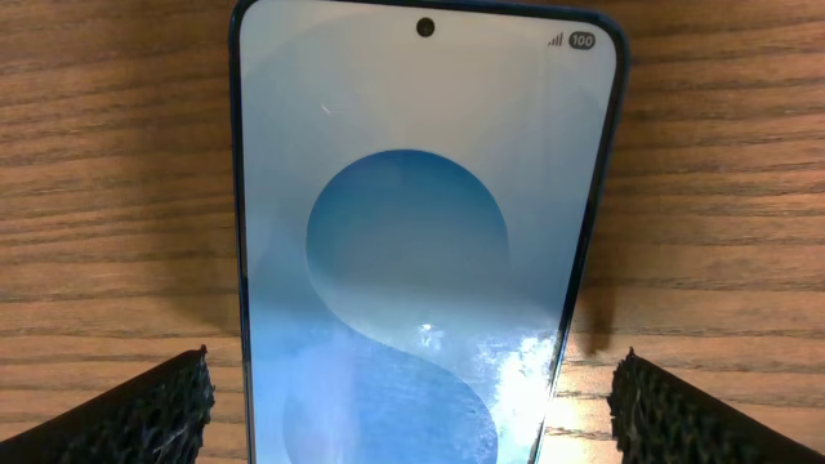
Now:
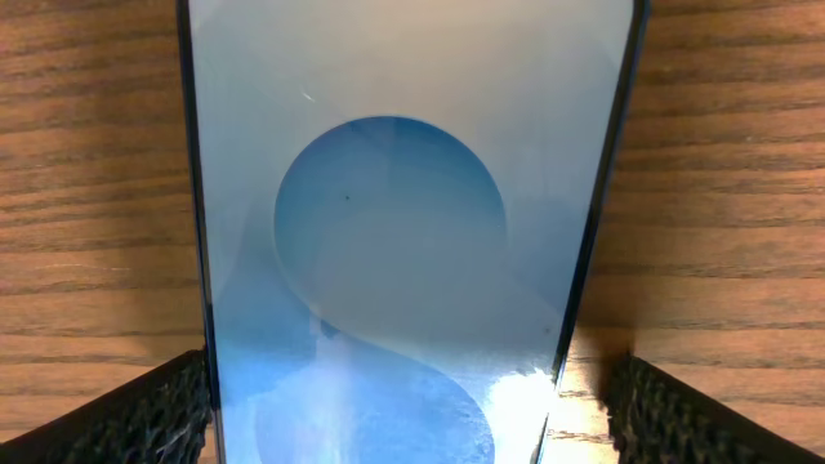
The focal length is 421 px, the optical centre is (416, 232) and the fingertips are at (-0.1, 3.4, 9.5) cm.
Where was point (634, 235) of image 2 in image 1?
[621, 251]
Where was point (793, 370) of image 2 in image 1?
[768, 374]
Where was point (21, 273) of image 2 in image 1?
[79, 281]
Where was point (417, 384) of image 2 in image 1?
[427, 382]
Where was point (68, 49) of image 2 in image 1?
[132, 90]
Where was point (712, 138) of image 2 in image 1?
[689, 168]
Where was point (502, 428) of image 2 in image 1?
[504, 424]
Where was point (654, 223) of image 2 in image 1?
[638, 241]
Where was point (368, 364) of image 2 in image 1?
[382, 363]
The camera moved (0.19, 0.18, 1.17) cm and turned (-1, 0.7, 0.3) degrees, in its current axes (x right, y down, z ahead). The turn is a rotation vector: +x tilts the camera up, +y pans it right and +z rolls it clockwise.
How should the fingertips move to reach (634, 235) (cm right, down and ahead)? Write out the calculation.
Match in image 1: (621, 251)
Lens distortion: small
Without the rotation = (621, 251) rotated by (1, -0.7, -0.3) degrees = (615, 242)
Disparity in x = 615 - 634 = -19 px
Pixels from centre = 615 - 416 = 199 px
Depth = (focal length * move right - pixels from centre * move ahead) / disparity = (421 * 0.19 - 199 * 1.17) / (-19) = (79.99 - 232.83) / (-19) = -152.84 / (-19) = 8.0 cm
Right of the camera = (x - centre x) * depth / focal length = (634 - 416) * 8.0 / 421 = 4.1 cm
Down from the camera = (y - centre y) * depth / focal length = (235 - 232) * 8.0 / 421 = 0.1 cm
From the fingertips = (right, down, depth) - fingertips = (4.1, 0.1, 8.0) - (-0.1, 3.4, 9.5) = (4.2, -3.3, -1.5) cm
If I closed now, would that point be between the fingertips? no
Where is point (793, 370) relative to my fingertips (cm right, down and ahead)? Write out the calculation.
Match in image 1: (768, 374)
Lens distortion: small
Without the rotation = (768, 374) rotated by (1, -0.7, -0.3) degrees = (758, 363)
Disparity in x = 758 - 793 = -35 px
Pixels from centre = 758 - 416 = 342 px
Depth = (focal length * move right - pixels from centre * move ahead) / disparity = (421 * 0.19 - 342 * 1.17) / (-35) = (79.99 - 400.14) / (-35) = -320.15 / (-35) = 9.1 cm
Right of the camera = (x - centre x) * depth / focal length = (793 - 416) * 9.1 / 421 = 8.1 cm
Down from the camera = (y - centre y) * depth / focal length = (370 - 232) * 9.1 / 421 = 3.0 cm
From the fingertips = (right, down, depth) - fingertips = (8.1, 3.0, 9.1) - (-0.1, 3.4, 9.5) = (8.2, -0.4, -0.4) cm
If I closed now, would that point be between the fingertips? no
